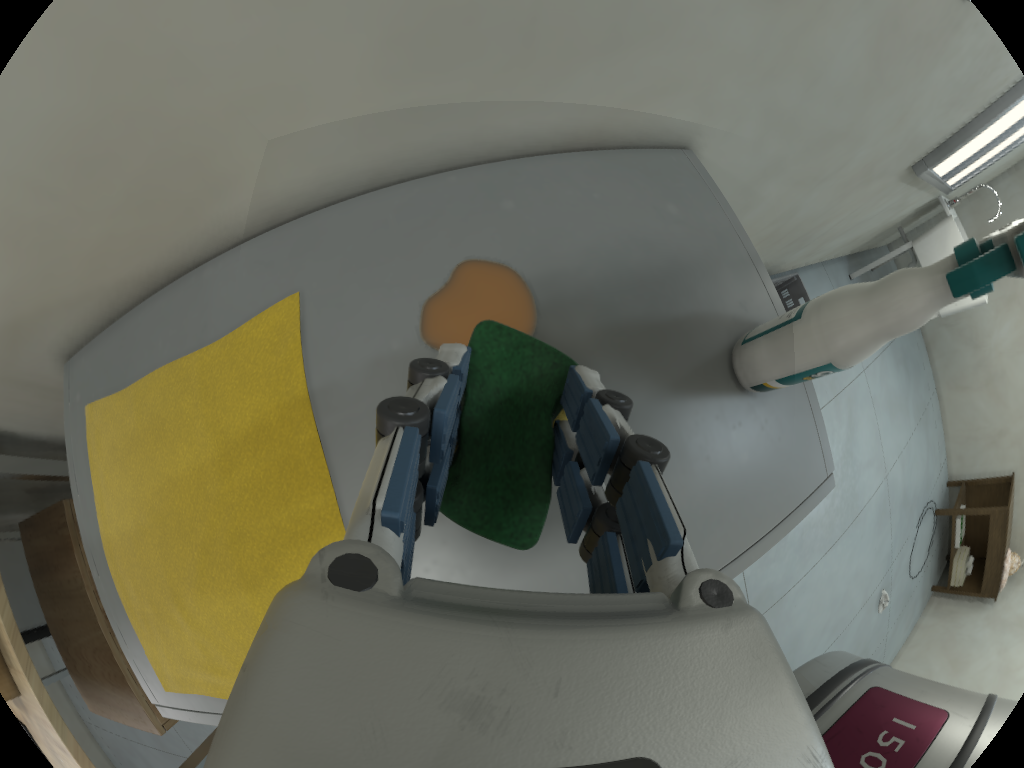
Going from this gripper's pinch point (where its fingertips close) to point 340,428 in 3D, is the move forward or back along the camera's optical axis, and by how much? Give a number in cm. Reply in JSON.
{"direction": "forward", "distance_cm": 7.6}

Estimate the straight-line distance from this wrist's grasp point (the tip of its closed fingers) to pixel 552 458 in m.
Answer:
0.026

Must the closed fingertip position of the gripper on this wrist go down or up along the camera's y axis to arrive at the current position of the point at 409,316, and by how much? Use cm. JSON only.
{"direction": "up", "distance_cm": 6.4}

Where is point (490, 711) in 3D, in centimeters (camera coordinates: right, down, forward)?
(-0.2, 3.7, 2.9)

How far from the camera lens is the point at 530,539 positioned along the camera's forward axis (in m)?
0.154

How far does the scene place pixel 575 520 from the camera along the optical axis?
0.118 m

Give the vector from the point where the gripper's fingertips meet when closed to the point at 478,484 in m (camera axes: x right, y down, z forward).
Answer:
(-0.015, 0.028, 0.007)

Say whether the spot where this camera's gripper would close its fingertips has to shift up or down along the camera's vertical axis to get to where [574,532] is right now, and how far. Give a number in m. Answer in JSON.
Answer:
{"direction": "down", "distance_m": 0.036}

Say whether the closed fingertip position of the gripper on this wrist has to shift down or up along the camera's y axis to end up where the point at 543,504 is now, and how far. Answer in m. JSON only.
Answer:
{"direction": "down", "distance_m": 0.038}

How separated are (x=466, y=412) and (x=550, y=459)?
0.043 m

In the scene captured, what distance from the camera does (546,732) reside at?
0.088ft

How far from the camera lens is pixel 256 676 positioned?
0.024 metres

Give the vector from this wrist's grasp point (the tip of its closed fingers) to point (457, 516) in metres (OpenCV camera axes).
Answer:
(-0.024, 0.042, 0.002)

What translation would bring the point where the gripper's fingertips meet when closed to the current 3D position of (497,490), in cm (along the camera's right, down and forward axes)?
(-0.7, 3.1, 0.9)

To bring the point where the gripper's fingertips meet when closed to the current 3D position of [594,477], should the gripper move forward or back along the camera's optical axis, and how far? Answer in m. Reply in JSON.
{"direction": "back", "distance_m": 0.038}

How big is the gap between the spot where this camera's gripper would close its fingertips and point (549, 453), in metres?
0.024

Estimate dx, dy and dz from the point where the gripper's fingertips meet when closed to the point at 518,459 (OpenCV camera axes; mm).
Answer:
(3, 17, 12)

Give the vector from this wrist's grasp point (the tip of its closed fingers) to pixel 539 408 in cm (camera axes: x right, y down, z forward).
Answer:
(1.2, -0.6, 1.6)

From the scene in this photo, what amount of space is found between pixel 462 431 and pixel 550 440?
0.129ft

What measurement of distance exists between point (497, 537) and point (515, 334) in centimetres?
9.6
